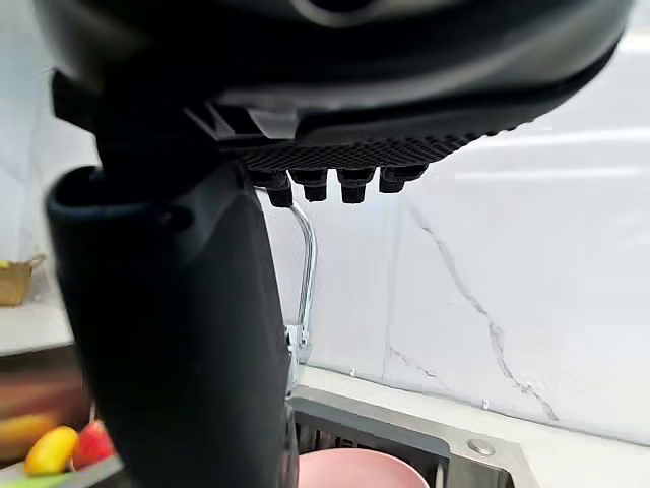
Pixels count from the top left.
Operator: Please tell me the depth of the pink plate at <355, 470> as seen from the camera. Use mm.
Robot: 319mm.
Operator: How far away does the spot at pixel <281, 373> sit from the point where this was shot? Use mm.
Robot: 71mm.
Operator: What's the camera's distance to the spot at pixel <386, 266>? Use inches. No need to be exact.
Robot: 21in.
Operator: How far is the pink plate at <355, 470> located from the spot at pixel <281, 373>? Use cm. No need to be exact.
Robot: 32cm.
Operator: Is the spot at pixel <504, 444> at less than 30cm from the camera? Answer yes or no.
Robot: No.
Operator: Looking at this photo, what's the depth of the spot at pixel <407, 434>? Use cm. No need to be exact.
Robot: 38cm.
